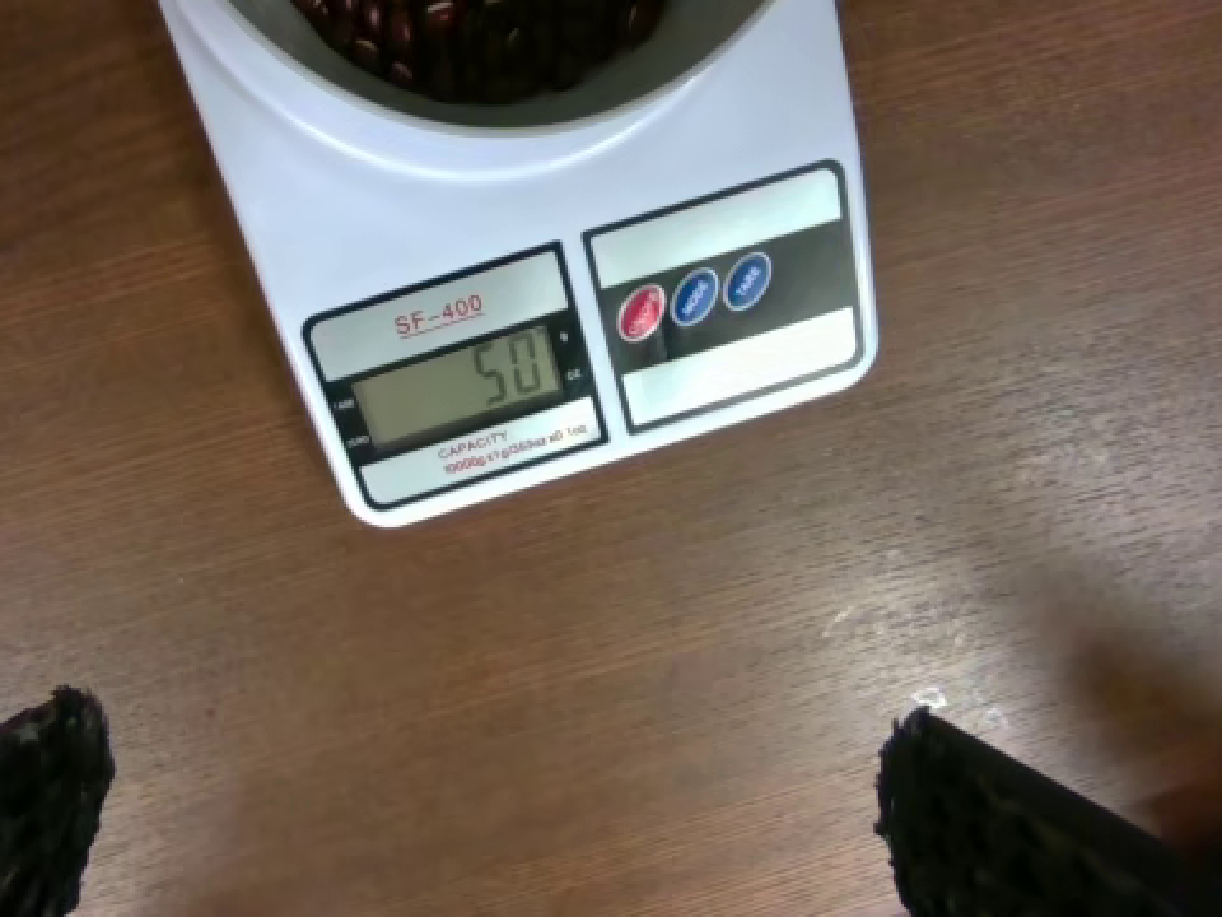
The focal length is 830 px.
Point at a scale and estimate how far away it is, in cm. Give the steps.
Pixel: (568, 289)
Edge pixels: (258, 271), (848, 94)
Apparent size = √((848 − 258)² + (271 − 94)²) = 616 px
True size ≈ 15.2 cm
Depth = focal length × true size / apparent size = 830 × 15.2 / 616 = 20.5 cm
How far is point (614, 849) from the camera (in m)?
0.279
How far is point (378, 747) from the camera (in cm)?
26.2
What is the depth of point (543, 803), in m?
0.272
